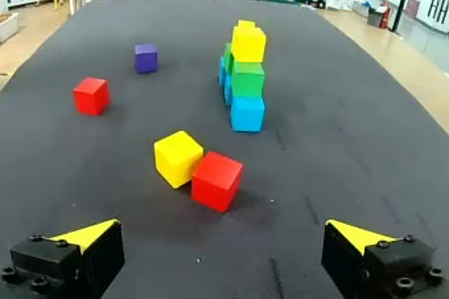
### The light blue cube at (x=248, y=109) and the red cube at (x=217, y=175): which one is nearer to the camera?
That would be the red cube.

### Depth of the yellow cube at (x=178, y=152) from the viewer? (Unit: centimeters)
Around 21.6 cm.

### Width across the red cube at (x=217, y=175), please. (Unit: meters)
My estimate is 0.033 m.

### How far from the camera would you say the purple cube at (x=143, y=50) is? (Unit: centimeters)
Approximately 35.8 cm.

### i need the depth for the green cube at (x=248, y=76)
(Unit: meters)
Close to 0.277 m.

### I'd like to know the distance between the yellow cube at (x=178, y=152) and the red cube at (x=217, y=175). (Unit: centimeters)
Around 3.6 cm, point to point.

